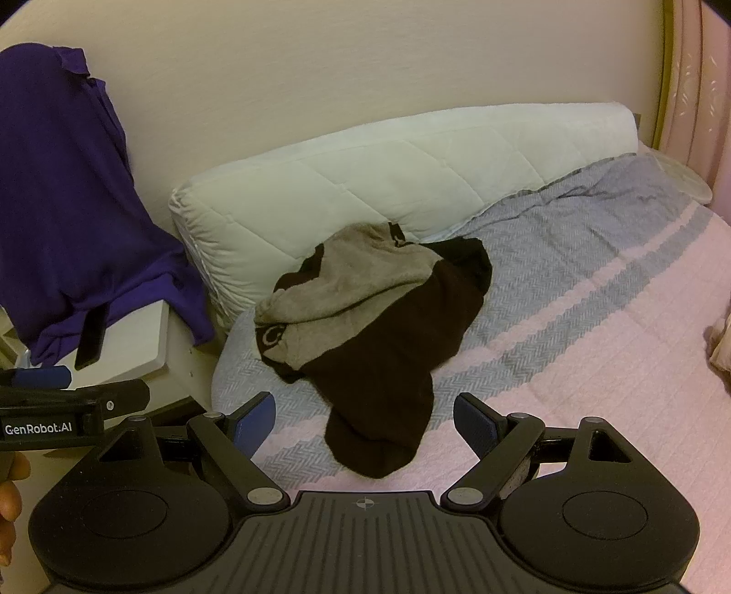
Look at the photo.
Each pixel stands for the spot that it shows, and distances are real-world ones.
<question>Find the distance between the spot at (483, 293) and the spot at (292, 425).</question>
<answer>Around 38.7 centimeters</answer>
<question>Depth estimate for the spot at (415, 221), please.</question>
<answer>Around 69.7 centimeters</answer>
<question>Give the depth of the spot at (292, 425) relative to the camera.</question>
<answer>Around 47.5 centimeters</answer>
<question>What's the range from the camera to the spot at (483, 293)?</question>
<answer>Around 57.8 centimeters</answer>
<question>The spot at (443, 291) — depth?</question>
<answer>Around 56.9 centimeters</answer>
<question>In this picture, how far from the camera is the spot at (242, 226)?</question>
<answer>Around 62.5 centimeters</answer>
